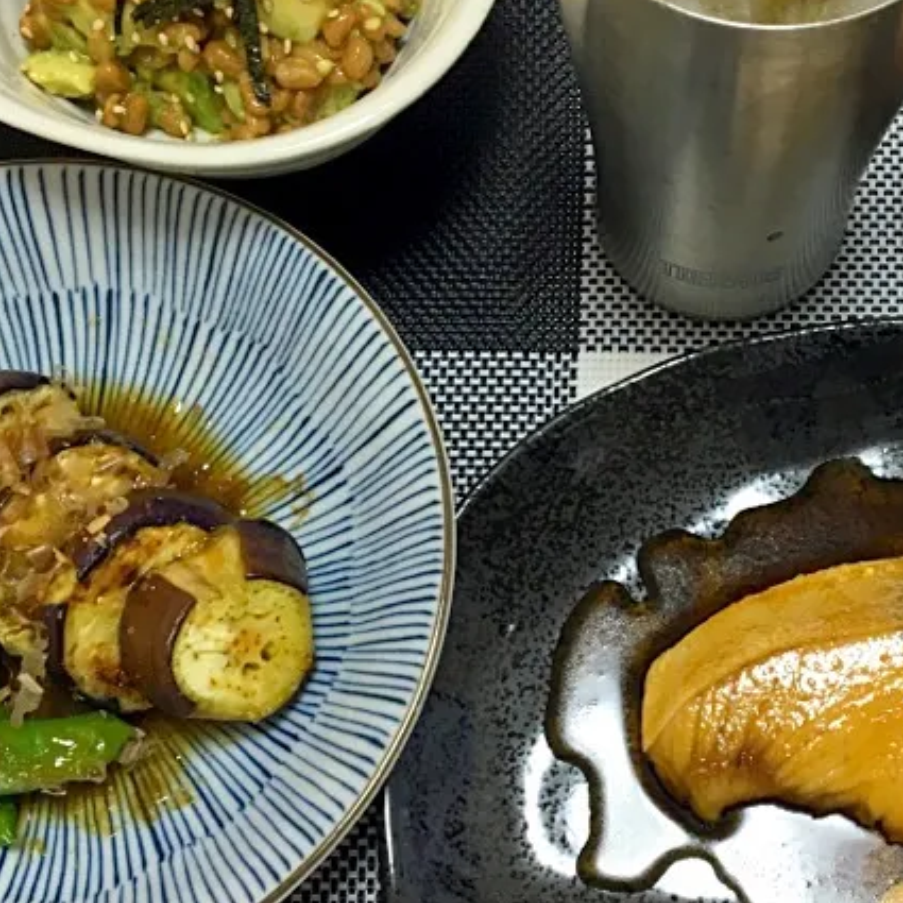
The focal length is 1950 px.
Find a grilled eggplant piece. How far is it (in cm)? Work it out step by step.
Location: (113, 587)
Endpoints: (71, 685), (173, 493)
Size in pixels = sqrt((173 - 71)**2 + (685 - 493)**2) = 217 px
True size ~ 4.2 cm
Distance = focal length * true size / size in pixels = 1950 * 4.2 / 217 = 37.7 cm
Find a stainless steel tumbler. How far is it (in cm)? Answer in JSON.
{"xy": [717, 86], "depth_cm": 34.7}
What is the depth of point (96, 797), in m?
0.381
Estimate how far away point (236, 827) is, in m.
0.366
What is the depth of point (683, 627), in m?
0.408
